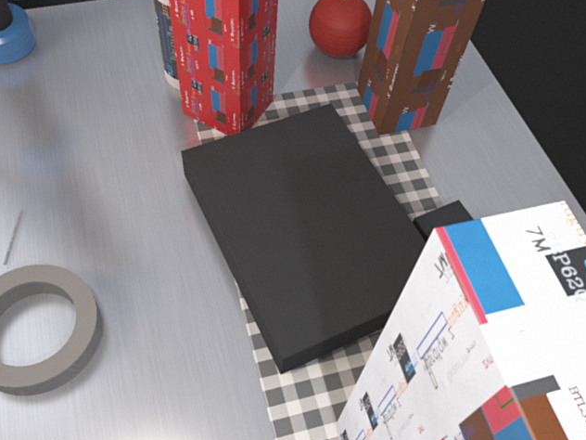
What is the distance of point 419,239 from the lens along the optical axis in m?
0.550

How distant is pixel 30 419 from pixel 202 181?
0.818ft

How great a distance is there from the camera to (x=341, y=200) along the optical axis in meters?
0.568

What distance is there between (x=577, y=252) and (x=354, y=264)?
30.6 centimetres

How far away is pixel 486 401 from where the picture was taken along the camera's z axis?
219 millimetres

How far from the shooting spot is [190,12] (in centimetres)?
53.8

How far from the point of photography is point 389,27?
58.2 centimetres

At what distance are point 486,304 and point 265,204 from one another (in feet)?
1.177

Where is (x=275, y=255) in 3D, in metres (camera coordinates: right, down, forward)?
(-0.015, 0.032, 0.531)

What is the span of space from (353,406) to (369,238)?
174 millimetres

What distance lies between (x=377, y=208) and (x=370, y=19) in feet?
0.843

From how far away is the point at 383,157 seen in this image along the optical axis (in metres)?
0.652

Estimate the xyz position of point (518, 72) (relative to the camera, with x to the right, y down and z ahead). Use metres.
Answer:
(0.738, -0.480, 1.959)

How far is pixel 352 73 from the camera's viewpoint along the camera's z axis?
72.2cm

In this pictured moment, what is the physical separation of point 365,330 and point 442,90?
275mm

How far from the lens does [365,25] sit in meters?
0.690

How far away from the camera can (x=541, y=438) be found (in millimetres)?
192

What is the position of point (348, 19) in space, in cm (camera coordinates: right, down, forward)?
(6.2, -22.6, 67.9)
